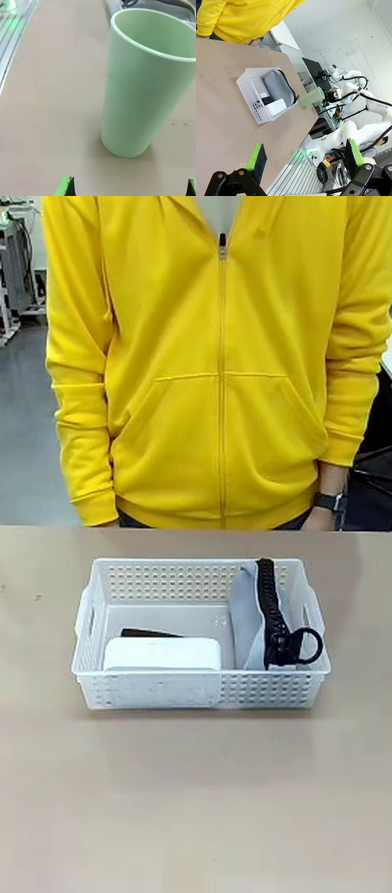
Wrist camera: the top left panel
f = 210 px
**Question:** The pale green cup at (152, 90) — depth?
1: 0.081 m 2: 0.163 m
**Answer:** 2

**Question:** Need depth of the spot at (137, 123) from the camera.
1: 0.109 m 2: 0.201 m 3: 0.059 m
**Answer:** 2

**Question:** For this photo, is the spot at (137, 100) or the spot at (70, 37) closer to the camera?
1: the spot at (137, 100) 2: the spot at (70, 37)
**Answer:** 1

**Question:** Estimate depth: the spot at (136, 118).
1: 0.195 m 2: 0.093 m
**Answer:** 1

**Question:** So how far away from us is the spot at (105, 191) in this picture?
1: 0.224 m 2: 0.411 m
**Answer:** 1

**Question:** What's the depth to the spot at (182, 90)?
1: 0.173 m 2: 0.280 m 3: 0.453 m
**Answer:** 1

